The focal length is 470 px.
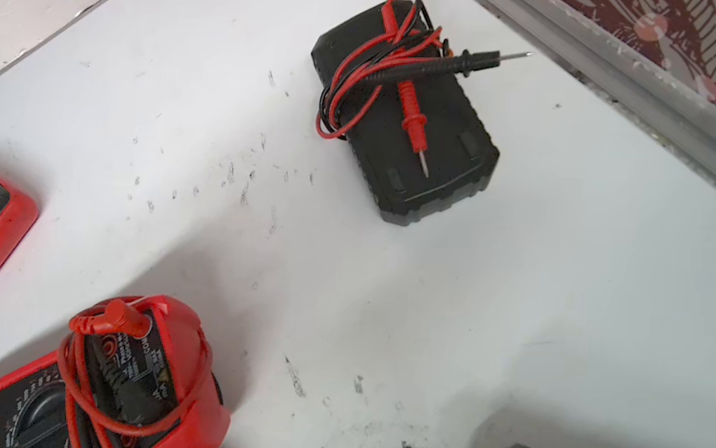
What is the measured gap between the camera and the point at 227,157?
30.8 cm

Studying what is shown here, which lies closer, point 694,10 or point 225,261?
point 225,261

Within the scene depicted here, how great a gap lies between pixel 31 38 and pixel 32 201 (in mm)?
216

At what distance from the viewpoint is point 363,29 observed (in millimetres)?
275

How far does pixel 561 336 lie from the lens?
0.774 ft

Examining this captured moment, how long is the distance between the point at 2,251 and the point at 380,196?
0.259m

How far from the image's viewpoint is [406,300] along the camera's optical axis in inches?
9.94

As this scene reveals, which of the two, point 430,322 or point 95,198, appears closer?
point 430,322

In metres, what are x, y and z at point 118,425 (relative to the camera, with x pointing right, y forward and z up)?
(-0.095, 0.176, -0.074)

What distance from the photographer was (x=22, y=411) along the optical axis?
0.664 feet

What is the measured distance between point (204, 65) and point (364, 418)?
0.260 m

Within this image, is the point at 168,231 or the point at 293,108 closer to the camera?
the point at 168,231

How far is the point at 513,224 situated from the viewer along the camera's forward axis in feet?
0.856

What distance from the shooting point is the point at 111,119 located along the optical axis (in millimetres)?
341

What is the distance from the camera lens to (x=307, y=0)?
0.356 metres

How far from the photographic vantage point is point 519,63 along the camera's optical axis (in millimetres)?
301

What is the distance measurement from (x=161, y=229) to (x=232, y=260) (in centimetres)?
5.8

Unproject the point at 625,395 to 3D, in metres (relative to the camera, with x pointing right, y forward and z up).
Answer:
(0.112, 0.223, -0.069)

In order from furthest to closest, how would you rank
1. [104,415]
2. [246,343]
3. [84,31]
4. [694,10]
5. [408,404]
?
1. [84,31]
2. [694,10]
3. [246,343]
4. [408,404]
5. [104,415]

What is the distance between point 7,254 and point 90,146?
0.092m

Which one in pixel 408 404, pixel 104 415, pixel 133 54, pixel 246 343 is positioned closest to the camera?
pixel 104 415

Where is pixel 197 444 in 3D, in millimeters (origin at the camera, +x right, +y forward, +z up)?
(-70, 196, -88)

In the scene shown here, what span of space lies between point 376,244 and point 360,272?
0.68 inches
